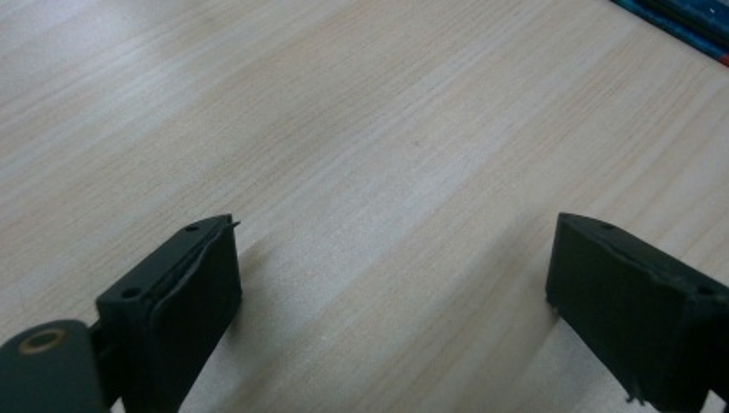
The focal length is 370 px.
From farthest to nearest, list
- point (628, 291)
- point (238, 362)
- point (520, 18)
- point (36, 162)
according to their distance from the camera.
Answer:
1. point (520, 18)
2. point (36, 162)
3. point (238, 362)
4. point (628, 291)

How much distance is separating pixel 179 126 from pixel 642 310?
13.6cm

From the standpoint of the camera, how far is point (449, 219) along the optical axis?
11.5 centimetres

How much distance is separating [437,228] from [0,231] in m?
0.132

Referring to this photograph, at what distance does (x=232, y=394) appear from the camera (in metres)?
0.096

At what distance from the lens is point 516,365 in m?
0.099

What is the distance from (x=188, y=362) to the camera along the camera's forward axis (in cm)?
6.8

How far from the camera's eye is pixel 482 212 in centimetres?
11.6

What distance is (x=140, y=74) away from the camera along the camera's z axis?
5.34 inches

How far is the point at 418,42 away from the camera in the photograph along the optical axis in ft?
0.469

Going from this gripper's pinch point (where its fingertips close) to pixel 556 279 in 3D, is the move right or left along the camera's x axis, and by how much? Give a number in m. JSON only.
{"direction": "right", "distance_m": 0.037}

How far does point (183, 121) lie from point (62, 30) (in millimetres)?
69

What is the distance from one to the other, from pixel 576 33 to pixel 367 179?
0.345ft

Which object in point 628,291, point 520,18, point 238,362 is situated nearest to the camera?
point 628,291

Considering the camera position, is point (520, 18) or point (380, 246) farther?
point (520, 18)

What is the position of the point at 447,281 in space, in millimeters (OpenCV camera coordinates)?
(24, 22, 108)

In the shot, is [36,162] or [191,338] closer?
[191,338]

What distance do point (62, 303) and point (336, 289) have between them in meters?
0.077

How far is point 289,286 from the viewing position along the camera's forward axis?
107mm

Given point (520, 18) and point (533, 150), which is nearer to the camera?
point (533, 150)

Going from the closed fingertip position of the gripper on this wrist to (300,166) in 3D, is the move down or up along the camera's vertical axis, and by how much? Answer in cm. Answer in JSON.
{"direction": "up", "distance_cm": 2.1}

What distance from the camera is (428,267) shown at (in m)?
0.109

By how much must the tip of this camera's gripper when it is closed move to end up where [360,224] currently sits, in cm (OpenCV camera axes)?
(-1.1, -0.2, 0.1)

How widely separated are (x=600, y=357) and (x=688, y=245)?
0.065 meters

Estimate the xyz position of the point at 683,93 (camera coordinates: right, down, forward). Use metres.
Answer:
(0.116, -0.041, 0.135)

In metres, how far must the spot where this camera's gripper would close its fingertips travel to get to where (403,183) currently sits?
0.016

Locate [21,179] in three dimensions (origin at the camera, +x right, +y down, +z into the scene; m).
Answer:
(-0.110, -0.009, 0.119)
